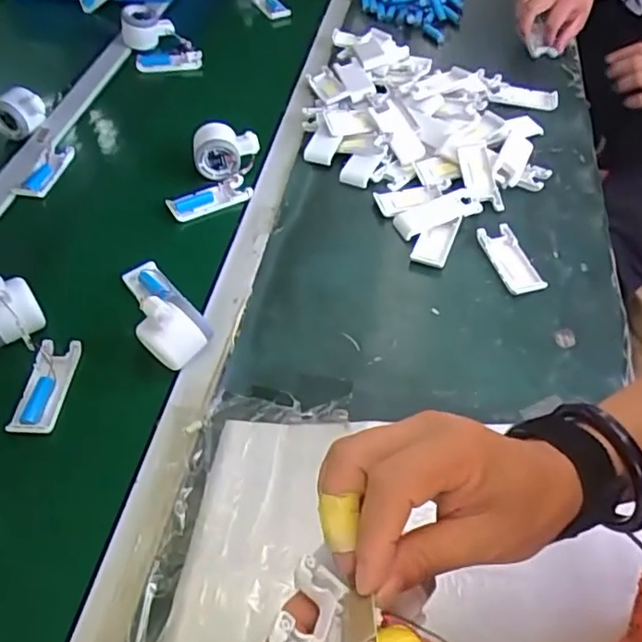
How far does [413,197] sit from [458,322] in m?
0.20

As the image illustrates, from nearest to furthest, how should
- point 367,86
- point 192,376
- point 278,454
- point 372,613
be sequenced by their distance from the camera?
point 372,613, point 278,454, point 192,376, point 367,86

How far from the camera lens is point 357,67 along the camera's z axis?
0.90 metres

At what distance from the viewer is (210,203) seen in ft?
2.47

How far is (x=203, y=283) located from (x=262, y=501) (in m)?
0.45

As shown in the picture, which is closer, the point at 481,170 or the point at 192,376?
the point at 192,376

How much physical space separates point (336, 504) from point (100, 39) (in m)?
1.13

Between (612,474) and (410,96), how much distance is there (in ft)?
2.24

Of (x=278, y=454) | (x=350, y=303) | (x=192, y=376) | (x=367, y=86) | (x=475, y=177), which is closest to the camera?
(x=278, y=454)

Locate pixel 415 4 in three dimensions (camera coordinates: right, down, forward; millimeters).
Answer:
(170, -569, 1080)

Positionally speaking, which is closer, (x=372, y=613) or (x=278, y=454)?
(x=372, y=613)

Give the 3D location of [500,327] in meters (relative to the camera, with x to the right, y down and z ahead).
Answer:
(0.193, 0.006, 0.645)

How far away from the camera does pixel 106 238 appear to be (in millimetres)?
836

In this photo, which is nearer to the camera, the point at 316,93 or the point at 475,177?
the point at 475,177

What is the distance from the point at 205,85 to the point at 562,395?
76.6 centimetres

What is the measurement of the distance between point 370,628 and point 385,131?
69.1cm

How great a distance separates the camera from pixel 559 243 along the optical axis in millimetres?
715

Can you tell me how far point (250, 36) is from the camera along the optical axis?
117.7cm

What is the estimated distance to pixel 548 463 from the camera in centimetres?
28.0

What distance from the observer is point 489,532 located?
0.26m

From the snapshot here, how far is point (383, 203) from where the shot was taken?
29.83 inches

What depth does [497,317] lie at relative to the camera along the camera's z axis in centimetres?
65.3

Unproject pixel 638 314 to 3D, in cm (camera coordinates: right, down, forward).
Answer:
(61.0, -1.3, 115.4)
